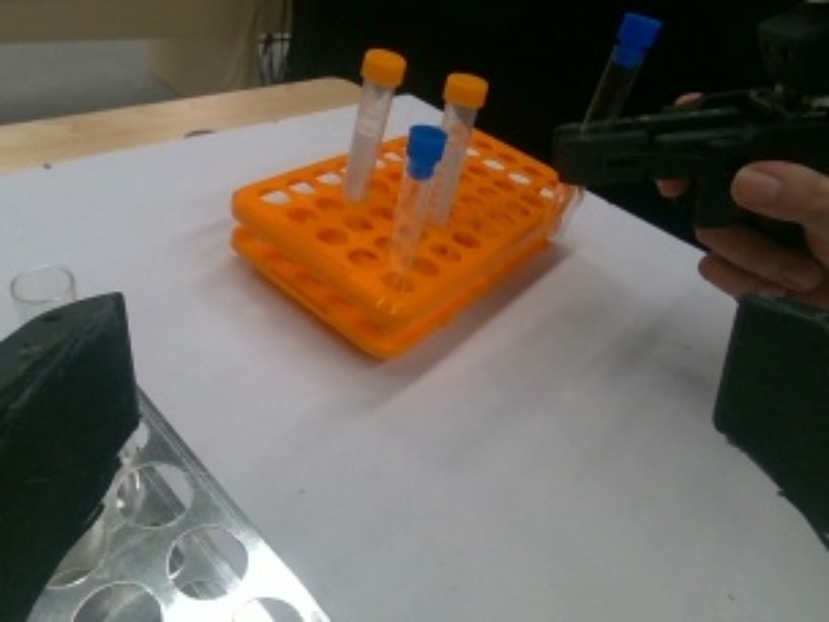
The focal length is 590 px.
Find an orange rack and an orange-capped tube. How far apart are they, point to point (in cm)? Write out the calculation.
Orange rack: at (312, 238), depth ≈ 30.4 cm
Orange-capped tube: at (385, 64), depth ≈ 29.5 cm
Gap in the image plane ≈ 9.4 cm
Depth gap = 30.4 - 29.5 = 0.9 cm
Total distance = √(gap in the image plane² + depth gap²) = √(9.4² + 0.9²) = 9.4 cm
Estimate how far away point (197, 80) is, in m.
2.00
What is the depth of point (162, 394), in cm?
27.0
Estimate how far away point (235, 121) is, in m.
0.55
